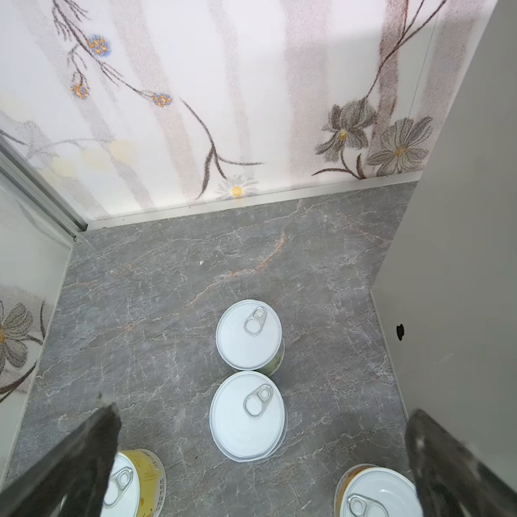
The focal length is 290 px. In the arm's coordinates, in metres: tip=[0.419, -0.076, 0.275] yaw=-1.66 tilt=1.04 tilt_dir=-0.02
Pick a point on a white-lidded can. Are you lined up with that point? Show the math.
White-lidded can: at (247, 416)
Going straight down, the gripper lands at: (284, 443)
Offset right in the image ≈ -0.034 m
Offset up in the image ≈ 0.020 m
Image right, in the arm's axes = (cos(yaw), sin(yaw)) = (cos(-1.66), sin(-1.66)) = (-0.089, -0.996)
Image up, in the arm's axes = (-sin(yaw), cos(yaw)) = (0.996, -0.089)
Move = offset right * image right + offset up * image up = -0.034 * (-0.089, -0.996) + 0.020 * (0.996, -0.089) = (0.023, 0.032) m
Goal = tip + move = (0.419, -0.076) + (0.023, 0.032) = (0.442, -0.044) m
Length of the move = sqrt(0.023^2 + 0.032^2) = 0.039 m
Lined up (within 0.02 m)? 0.039 >= 0.02, so no
